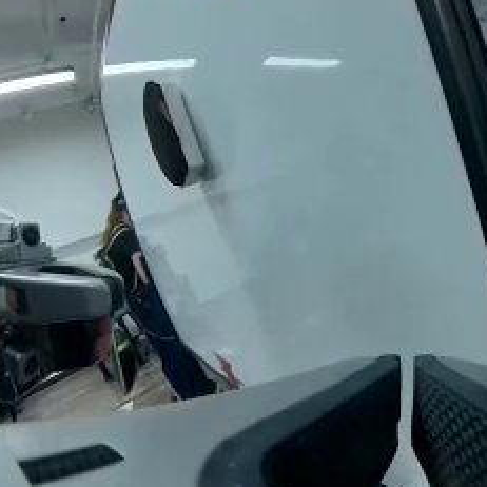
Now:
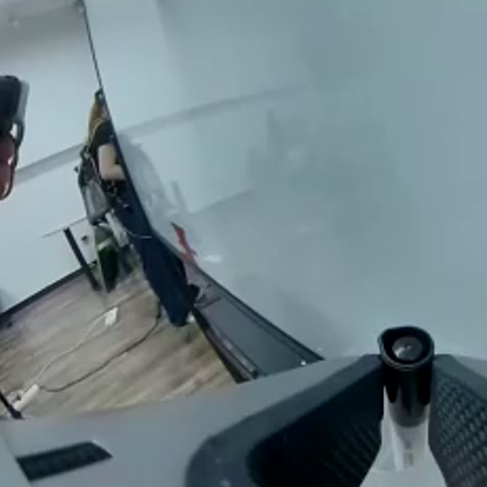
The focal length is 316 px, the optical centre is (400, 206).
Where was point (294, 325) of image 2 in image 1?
hidden
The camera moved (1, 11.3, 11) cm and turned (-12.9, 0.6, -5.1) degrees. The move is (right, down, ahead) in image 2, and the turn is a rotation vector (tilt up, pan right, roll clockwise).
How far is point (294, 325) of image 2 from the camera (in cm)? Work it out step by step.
Same point in image 1: hidden, so can't triangulate
Depth by eye ~ 29.4 cm
